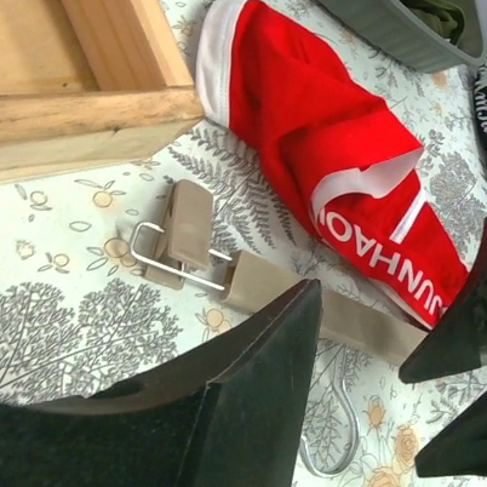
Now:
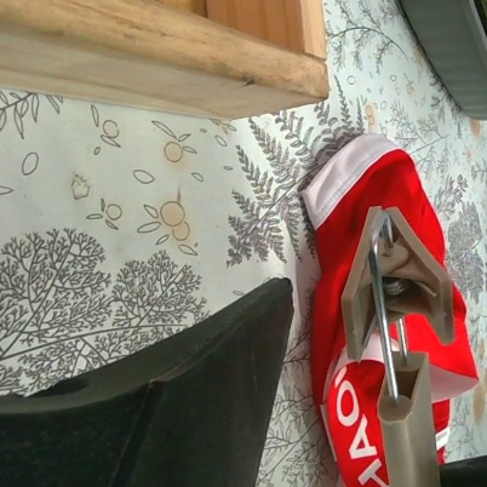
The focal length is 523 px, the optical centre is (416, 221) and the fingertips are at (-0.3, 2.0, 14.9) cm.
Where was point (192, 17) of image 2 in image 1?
[40, 97]
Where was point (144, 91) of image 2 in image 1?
[42, 162]
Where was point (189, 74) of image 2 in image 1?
[58, 140]
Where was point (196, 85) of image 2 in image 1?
[76, 145]
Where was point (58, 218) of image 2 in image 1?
[13, 277]
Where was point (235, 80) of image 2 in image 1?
[102, 131]
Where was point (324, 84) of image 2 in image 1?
[195, 106]
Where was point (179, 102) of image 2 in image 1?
[83, 160]
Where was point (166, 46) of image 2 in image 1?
[20, 128]
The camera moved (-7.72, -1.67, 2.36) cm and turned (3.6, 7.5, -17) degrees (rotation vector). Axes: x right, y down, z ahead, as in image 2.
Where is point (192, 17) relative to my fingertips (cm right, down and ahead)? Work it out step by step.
In image 1: (40, 97)
Lens distortion: small
With the camera's turn undone = (40, 97) rotated by (-3.6, -7.5, 17) degrees = (-10, -4)
Parallax in x = -10 - 192 = -202 px
Pixels from centre = -10 - 416 = -426 px
Depth = (focal length * move right - pixels from centre * move ahead) / parallax = (523 * (-7.72) - (-426) * 2.36) / (-202) = (-4037.56 - (-1005.36)) / (-202) = -3032.2 / (-202) = 15.0 cm
Right of the camera = (x - centre x) * depth / focal length = (192 - 416) * 15.0 / 523 = -6.4 cm
Down from the camera = (y - centre y) * depth / focal length = (17 - 221) * 15.0 / 523 = -5.9 cm
From the fingertips = (right, down, depth) - fingertips = (-6.4, -5.9, 15.0) - (-0.3, 2.0, 14.9) = (-6.1, -7.9, 0.1) cm
If I closed now, would that point be between the fingertips? no
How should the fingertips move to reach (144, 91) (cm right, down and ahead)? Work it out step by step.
In image 1: (42, 162)
Lens distortion: small
With the camera's turn undone = (42, 162) rotated by (-3.6, -7.5, 17) degrees = (-32, 63)
Parallax in x = -32 - 144 = -176 px
Pixels from centre = -32 - 416 = -448 px
Depth = (focal length * move right - pixels from centre * move ahead) / parallax = (523 * (-7.72) - (-448) * 2.36) / (-176) = (-4037.56 - (-1057.28)) / (-176) = -2980.28 / (-176) = 16.9 cm
Right of the camera = (x - centre x) * depth / focal length = (144 - 416) * 16.9 / 523 = -8.8 cm
Down from the camera = (y - centre y) * depth / focal length = (91 - 221) * 16.9 / 523 = -4.2 cm
From the fingertips = (right, down, depth) - fingertips = (-8.8, -4.2, 16.9) - (-0.3, 2.0, 14.9) = (-8.5, -6.2, 2.0) cm
If I closed now, would that point be between the fingertips? no
